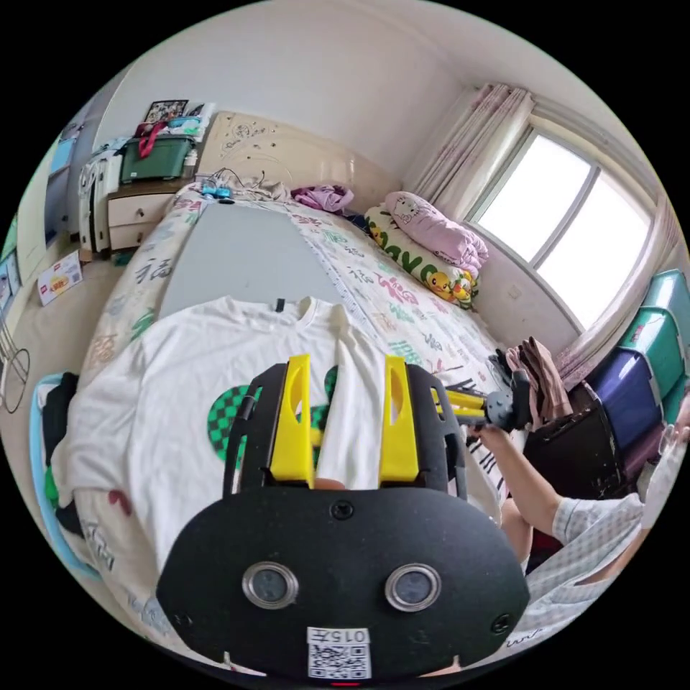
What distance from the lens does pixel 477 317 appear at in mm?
1284

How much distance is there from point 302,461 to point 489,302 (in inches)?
66.46

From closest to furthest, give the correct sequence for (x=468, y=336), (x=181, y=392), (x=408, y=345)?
(x=181, y=392) → (x=408, y=345) → (x=468, y=336)

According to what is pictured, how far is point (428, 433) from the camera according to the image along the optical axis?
2.87 inches

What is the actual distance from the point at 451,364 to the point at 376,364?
337 millimetres

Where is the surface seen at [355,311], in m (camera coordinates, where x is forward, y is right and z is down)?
(0.533, 0.021, -0.106)

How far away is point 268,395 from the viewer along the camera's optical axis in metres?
0.088

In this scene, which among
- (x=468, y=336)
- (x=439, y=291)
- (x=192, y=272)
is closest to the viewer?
(x=192, y=272)

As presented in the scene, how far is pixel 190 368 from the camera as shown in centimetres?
23.7

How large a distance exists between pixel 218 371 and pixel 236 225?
653mm

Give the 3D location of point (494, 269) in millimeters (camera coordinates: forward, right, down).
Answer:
(1210, 1117, -614)

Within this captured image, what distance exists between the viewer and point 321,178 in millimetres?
1343

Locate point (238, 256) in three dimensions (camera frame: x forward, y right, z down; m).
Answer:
(0.470, -0.299, -0.260)

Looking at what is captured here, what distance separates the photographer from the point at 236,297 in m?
0.367

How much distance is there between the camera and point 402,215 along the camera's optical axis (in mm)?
1148

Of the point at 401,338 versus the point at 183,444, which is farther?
the point at 401,338

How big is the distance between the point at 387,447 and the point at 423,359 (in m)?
0.505

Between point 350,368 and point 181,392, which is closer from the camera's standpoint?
point 181,392

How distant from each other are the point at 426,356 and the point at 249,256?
0.580 m

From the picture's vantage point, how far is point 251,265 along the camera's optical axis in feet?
1.524

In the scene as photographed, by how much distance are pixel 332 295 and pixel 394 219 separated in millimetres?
1119

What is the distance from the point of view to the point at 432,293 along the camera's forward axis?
3.471 feet

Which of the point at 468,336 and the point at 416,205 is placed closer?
the point at 468,336
